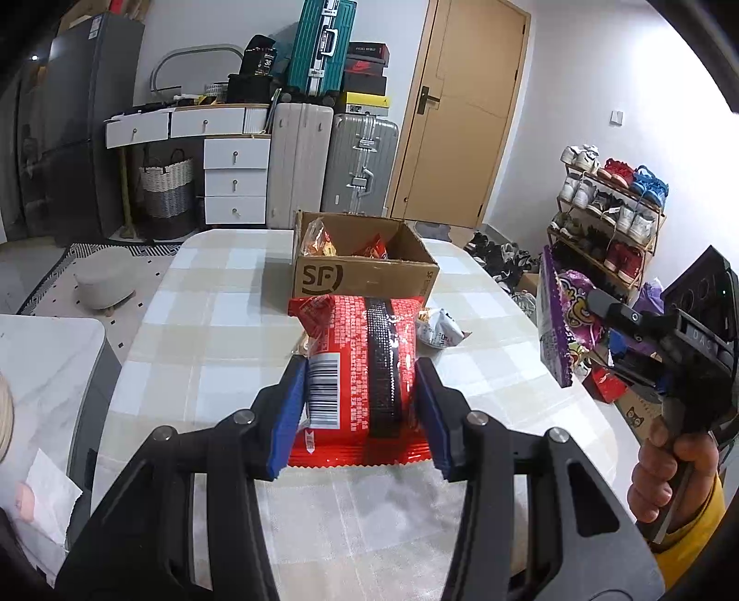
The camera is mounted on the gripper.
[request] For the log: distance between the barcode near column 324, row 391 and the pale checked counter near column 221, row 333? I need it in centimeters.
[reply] 35.4 centimeters
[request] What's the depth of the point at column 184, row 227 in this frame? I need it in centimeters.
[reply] 161.2 centimeters
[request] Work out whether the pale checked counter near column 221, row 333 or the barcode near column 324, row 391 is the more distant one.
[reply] the pale checked counter
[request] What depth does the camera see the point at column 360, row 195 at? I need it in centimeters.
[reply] 170.7 centimeters
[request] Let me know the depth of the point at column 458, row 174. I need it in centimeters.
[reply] 240.8 centimeters
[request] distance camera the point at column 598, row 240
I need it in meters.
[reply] 1.451 meters
